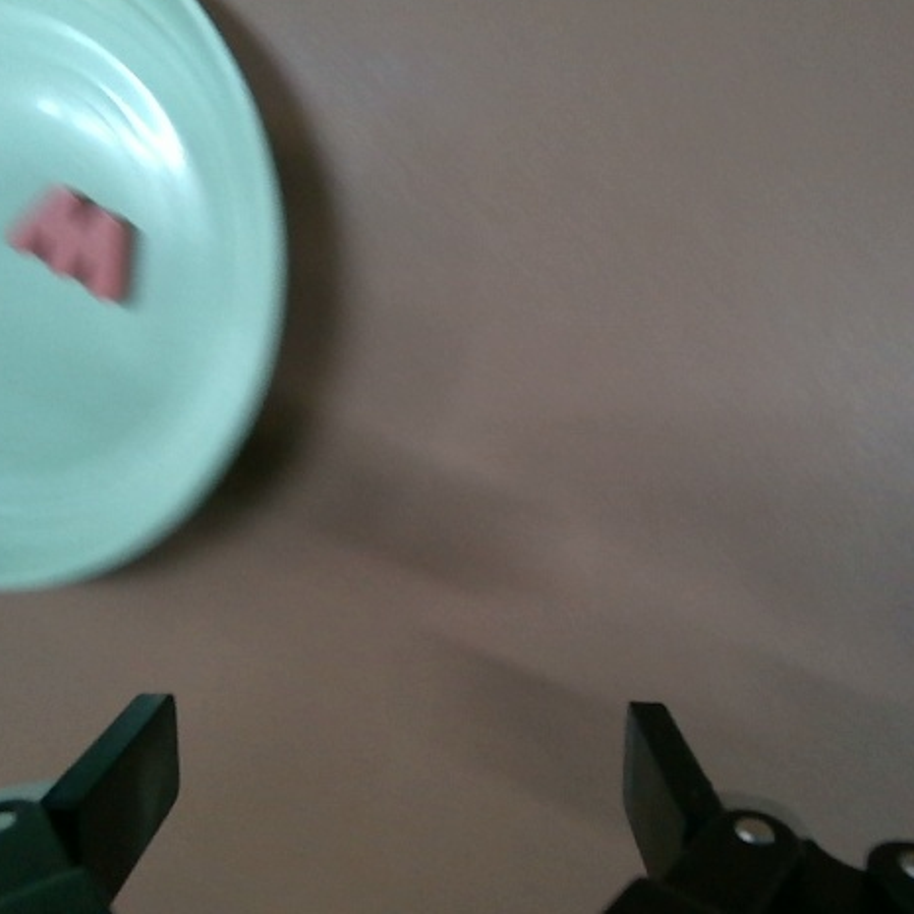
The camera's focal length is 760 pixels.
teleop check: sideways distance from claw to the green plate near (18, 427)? Left by 5.0 in.
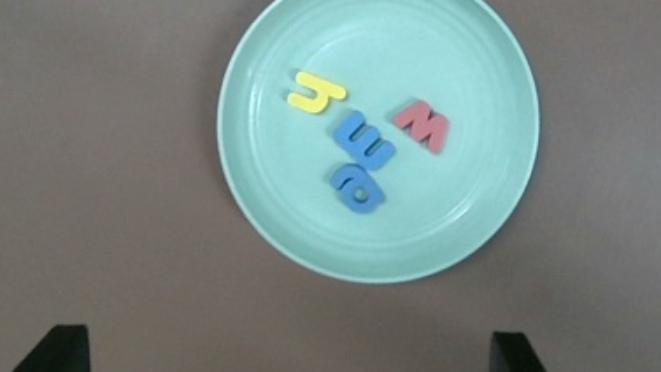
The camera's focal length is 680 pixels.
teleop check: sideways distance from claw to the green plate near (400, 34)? Right by 2.1 in.
